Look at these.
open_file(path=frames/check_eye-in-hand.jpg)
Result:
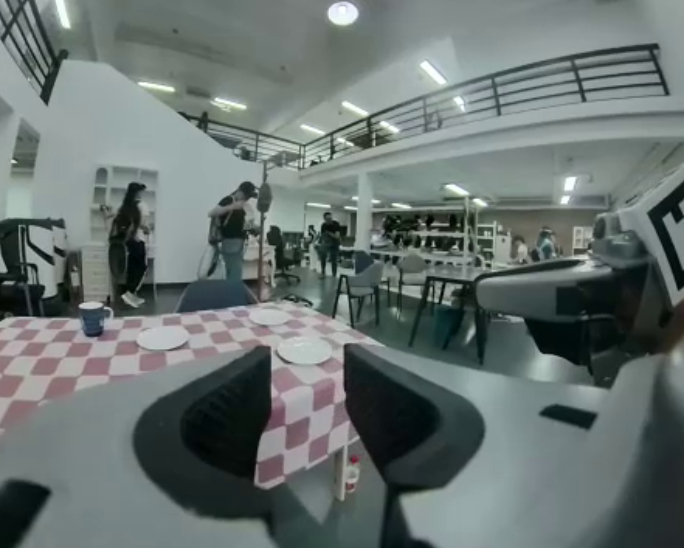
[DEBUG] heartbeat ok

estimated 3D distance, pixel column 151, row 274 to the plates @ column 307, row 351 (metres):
3.6
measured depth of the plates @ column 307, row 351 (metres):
0.7
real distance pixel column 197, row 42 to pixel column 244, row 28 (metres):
1.4
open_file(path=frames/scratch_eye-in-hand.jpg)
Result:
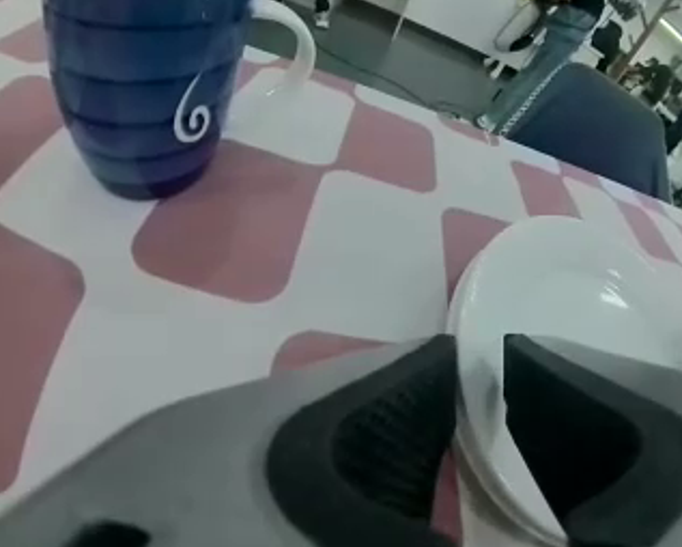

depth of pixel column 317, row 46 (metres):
1.9
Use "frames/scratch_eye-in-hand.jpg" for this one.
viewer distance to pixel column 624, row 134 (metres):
0.4
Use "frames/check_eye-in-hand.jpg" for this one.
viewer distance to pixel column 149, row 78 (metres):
4.3
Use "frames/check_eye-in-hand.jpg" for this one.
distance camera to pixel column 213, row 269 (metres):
2.3
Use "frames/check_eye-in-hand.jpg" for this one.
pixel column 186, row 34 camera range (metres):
3.1
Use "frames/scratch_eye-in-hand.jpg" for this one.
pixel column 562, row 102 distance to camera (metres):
0.3
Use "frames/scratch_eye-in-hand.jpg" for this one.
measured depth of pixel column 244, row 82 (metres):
0.2
